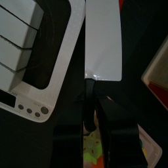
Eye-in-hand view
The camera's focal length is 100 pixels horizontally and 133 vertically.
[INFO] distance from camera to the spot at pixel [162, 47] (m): 0.203
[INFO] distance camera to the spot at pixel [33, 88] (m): 0.159
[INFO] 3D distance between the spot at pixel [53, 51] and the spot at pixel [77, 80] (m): 0.061
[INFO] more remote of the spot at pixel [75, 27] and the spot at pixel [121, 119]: spot at pixel [75, 27]
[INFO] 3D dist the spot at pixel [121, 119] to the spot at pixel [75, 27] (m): 0.115
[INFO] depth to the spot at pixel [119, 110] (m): 0.089
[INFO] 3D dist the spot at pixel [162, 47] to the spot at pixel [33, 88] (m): 0.246
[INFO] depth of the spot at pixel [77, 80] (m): 0.193
